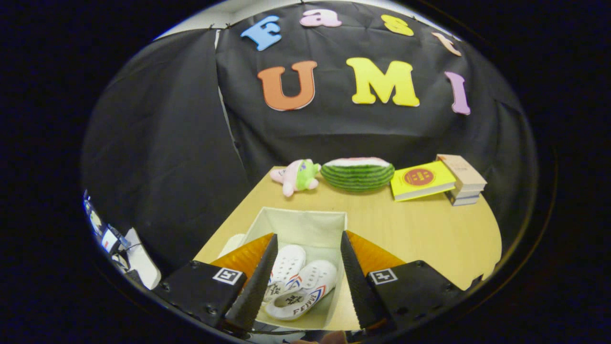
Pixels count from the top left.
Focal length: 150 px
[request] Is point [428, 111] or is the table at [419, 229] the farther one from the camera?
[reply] point [428, 111]
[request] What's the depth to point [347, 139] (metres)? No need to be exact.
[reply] about 0.73 metres
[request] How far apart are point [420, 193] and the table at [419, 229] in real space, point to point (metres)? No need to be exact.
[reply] about 0.16 metres
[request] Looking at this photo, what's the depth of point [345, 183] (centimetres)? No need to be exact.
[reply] about 57 centimetres
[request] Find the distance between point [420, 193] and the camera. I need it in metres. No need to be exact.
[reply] about 0.46 metres
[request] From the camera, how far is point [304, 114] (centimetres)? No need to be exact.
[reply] about 72 centimetres
